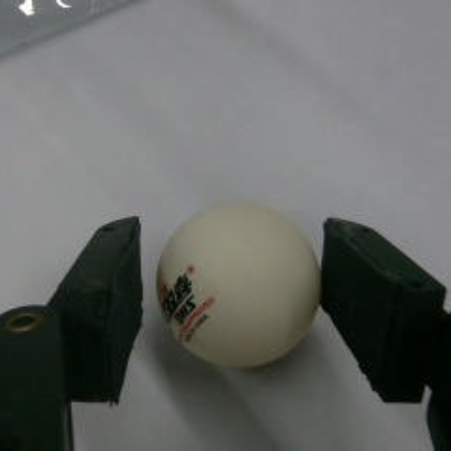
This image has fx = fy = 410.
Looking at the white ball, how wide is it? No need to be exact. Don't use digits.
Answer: Thirty-three millimetres
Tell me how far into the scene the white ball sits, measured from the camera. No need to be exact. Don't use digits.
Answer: Seventy-six millimetres
